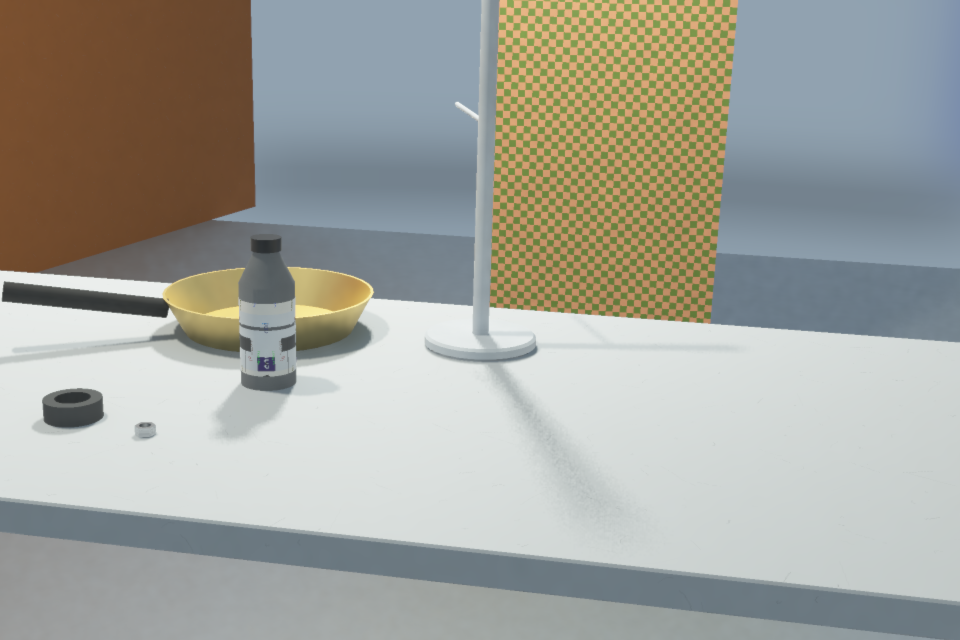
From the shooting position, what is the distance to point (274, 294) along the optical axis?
3.716 ft

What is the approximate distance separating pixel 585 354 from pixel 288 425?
1.245ft

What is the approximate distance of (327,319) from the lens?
50.16 inches

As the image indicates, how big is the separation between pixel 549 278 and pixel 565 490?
2.246 m

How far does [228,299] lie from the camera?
4.704 ft

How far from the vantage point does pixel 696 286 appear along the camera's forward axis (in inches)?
122.52

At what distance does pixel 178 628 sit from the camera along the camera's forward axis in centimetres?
220.9

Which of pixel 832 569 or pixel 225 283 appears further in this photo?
pixel 225 283

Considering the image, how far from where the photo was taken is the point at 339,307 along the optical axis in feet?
4.671

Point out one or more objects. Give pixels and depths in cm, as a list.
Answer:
- nut [145,429]: 102.9 cm

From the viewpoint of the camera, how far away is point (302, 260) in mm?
5151

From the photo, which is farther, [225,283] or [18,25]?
[18,25]

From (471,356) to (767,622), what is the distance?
1.300 m

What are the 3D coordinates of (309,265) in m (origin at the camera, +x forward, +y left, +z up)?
(5.064, 0.738, 0.236)

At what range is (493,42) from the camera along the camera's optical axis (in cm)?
122.7

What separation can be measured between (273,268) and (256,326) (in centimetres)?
5.9

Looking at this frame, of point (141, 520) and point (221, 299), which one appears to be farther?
point (221, 299)

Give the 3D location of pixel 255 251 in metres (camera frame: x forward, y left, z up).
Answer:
(1.134, 0.218, 0.066)
